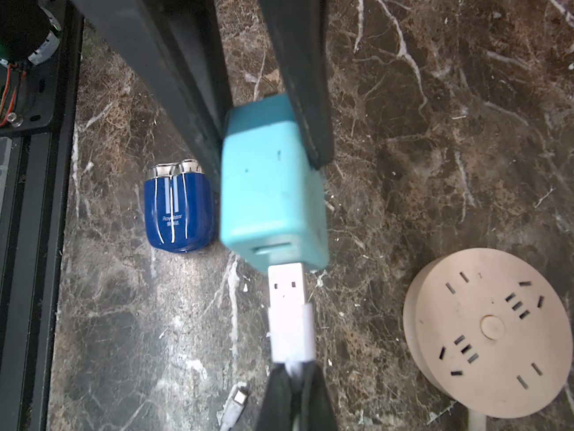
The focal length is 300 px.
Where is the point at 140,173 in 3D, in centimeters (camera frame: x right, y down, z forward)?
(-13.7, -3.7, 28.2)

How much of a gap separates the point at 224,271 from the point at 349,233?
0.358 feet

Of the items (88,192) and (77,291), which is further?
(88,192)

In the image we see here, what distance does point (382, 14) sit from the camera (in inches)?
11.94

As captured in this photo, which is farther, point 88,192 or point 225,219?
point 88,192

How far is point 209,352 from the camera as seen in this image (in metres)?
0.236

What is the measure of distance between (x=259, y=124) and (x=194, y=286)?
7.60 inches

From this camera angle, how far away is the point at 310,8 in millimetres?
67

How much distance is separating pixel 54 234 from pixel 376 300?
0.288 metres

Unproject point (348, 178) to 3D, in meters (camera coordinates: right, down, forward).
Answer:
(0.055, -0.030, 0.262)

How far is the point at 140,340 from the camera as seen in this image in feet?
0.798

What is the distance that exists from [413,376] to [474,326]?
57mm

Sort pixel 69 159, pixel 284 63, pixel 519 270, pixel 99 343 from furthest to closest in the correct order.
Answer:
pixel 69 159
pixel 99 343
pixel 519 270
pixel 284 63

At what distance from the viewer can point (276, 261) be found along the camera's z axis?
3.86 inches

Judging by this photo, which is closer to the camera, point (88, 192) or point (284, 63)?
point (284, 63)

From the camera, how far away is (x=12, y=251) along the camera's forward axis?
27.2 centimetres

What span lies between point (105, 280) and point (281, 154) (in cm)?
24.3

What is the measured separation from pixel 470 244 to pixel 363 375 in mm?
130

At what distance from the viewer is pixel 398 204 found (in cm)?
25.2

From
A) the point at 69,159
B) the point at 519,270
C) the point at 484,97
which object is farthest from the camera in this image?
the point at 69,159

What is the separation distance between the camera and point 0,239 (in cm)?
27.5

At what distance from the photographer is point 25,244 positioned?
0.897 ft

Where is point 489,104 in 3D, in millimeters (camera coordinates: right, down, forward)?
(187, -95, 267)
